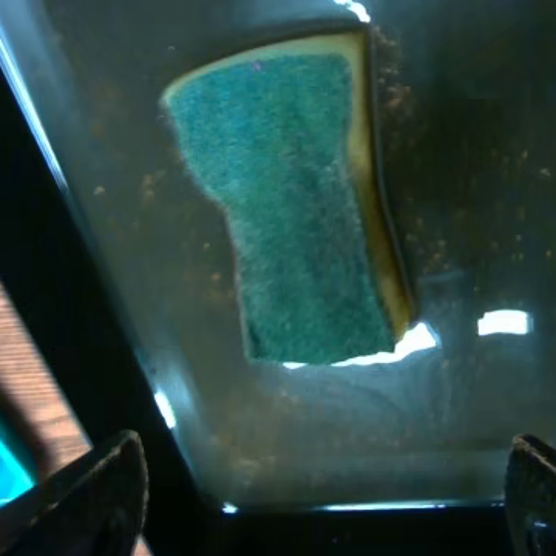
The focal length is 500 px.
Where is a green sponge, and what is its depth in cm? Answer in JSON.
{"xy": [267, 108], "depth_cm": 13.0}
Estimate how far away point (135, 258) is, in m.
0.19
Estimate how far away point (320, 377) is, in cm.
20.2
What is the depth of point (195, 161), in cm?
14.0
